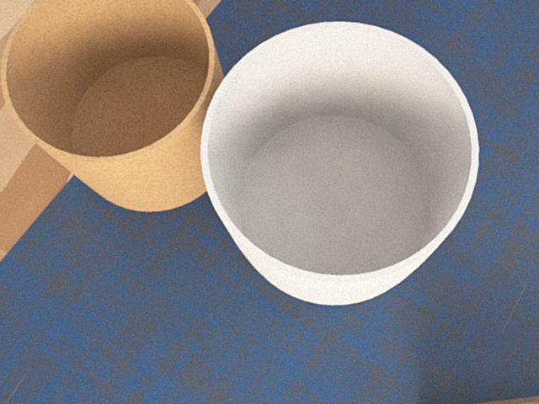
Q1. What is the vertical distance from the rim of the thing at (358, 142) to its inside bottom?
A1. about 7.9 cm

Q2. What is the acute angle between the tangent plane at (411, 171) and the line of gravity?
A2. about 90°

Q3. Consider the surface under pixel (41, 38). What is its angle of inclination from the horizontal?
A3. about 90°

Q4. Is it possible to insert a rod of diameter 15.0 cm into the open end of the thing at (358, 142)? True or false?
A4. false

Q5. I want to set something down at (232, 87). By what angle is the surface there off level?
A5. about 90°

